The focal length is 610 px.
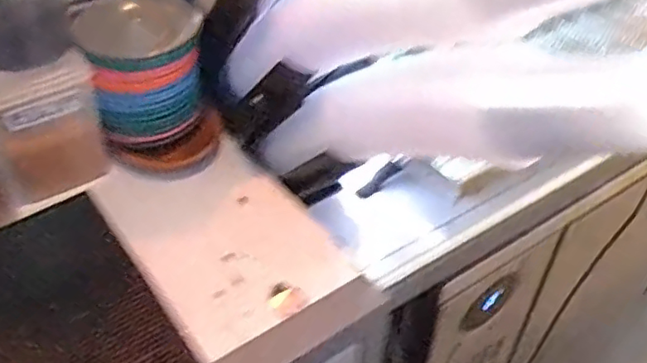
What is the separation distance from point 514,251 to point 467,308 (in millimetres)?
114

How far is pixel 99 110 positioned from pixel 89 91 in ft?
0.105

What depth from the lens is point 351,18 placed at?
1.748 ft

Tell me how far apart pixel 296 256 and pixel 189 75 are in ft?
0.866

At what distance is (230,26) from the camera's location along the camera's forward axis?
27.61 inches

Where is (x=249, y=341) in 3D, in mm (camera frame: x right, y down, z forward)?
(-73, 157, 592)

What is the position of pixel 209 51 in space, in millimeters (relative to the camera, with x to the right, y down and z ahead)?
(-140, -158, 729)

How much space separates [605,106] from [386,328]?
498 millimetres

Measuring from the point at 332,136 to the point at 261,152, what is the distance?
124mm

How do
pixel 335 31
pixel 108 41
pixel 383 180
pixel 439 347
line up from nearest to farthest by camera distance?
pixel 335 31 < pixel 108 41 < pixel 383 180 < pixel 439 347

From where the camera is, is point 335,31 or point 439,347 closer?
point 335,31

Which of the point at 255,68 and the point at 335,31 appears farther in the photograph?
the point at 255,68

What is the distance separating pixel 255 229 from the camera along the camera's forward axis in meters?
0.698

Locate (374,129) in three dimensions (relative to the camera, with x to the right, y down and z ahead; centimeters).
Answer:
(4.9, -5.2, 61.2)

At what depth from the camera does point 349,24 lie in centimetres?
54.1

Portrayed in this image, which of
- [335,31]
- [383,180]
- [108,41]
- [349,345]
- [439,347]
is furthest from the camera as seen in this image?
[439,347]

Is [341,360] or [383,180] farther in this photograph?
[383,180]

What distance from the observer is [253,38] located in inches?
26.35

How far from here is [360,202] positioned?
845mm

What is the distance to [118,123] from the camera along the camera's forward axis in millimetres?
734

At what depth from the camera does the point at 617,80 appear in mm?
394

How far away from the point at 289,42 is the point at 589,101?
1.000ft

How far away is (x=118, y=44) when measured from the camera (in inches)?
28.91
